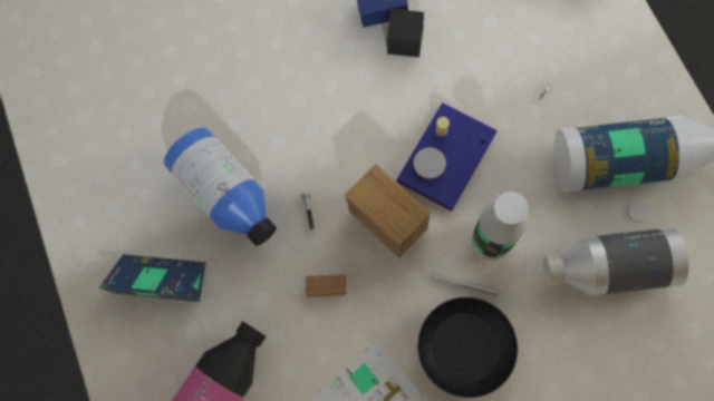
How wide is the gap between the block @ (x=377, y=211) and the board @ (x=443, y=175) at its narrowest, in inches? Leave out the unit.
0.6

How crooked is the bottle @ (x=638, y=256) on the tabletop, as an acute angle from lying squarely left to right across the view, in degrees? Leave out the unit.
6

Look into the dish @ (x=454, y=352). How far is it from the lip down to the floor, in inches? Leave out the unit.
0.7

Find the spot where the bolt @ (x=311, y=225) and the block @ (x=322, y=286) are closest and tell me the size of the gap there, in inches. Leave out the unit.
2.0

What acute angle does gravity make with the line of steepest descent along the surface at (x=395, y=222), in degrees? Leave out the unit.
90

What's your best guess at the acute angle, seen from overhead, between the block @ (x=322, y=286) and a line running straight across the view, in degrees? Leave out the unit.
2

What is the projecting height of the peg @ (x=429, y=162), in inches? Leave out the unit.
0.3

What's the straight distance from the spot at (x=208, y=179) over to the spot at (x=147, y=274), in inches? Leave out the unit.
4.8

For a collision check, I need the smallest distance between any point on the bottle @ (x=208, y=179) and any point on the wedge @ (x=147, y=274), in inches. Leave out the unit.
1.7

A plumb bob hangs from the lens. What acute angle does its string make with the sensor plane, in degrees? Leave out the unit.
74

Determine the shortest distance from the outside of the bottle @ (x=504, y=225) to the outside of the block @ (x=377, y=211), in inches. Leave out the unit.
1.9

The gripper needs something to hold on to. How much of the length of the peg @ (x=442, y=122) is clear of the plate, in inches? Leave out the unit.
1.0

